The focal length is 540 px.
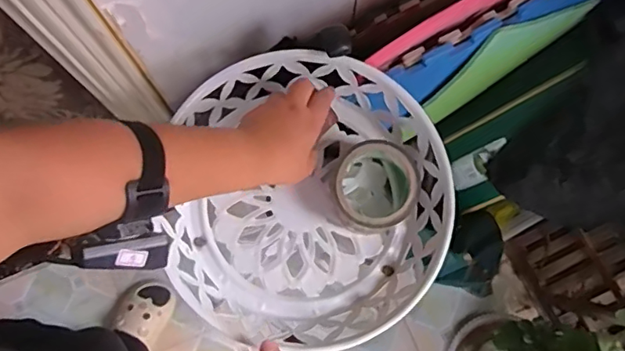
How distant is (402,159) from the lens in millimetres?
591

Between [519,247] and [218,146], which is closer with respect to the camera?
[218,146]

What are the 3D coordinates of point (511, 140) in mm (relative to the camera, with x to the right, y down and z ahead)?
(342, -60, 933)

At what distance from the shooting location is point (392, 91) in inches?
23.66

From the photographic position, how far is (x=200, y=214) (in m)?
0.607

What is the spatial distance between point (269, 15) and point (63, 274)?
913 mm

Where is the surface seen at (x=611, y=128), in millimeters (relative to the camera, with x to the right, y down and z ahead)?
(440, -69, 796)

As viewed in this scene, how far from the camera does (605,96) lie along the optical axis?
0.792 meters

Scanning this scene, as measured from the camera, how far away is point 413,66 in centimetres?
64.3

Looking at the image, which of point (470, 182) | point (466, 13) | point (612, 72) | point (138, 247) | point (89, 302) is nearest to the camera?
point (138, 247)

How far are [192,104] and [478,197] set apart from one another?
0.632 meters

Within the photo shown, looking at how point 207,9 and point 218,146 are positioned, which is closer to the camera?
point 218,146

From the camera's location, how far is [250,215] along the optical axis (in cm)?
61.5

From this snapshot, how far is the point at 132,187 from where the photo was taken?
1.302ft

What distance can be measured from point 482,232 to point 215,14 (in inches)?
27.03

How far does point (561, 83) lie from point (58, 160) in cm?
76.3

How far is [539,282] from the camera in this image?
1248 mm

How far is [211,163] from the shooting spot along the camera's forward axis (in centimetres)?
47.7

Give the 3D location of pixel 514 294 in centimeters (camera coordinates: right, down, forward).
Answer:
(47.0, 27.5, 124.8)

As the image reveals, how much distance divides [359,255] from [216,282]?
163 mm

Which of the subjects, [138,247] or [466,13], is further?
[466,13]

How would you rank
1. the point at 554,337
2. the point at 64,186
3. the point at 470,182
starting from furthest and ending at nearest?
the point at 470,182, the point at 554,337, the point at 64,186

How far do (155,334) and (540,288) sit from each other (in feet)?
2.904
